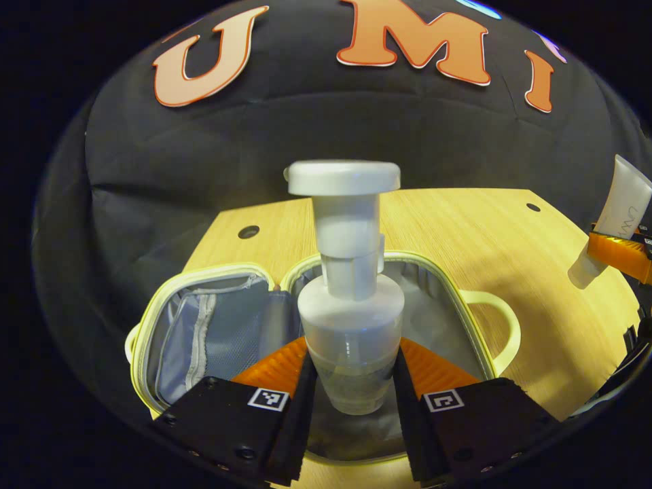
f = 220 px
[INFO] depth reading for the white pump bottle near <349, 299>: 86 mm
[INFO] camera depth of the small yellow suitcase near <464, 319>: 206 mm
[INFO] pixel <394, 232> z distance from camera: 469 mm
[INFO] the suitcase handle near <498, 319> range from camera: 231 mm
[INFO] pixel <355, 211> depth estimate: 68 mm
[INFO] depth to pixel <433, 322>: 239 mm
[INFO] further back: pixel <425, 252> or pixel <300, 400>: pixel <425, 252>
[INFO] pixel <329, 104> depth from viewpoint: 395 mm
